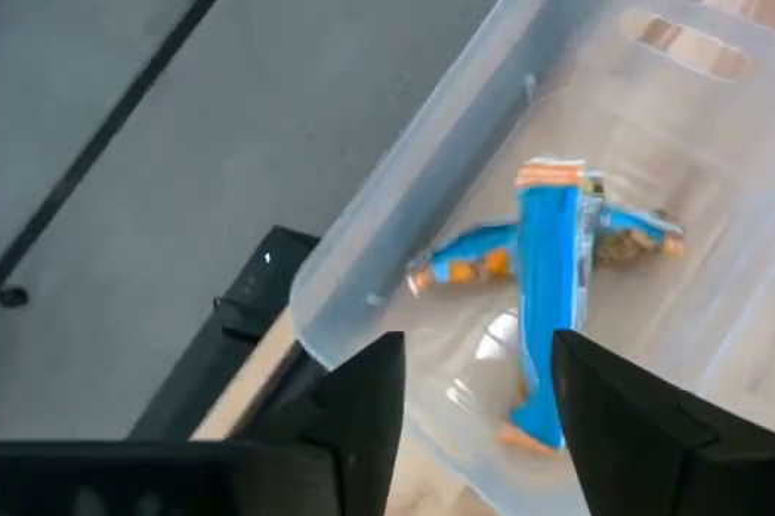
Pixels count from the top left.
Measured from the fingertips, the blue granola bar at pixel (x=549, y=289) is 11 cm away.
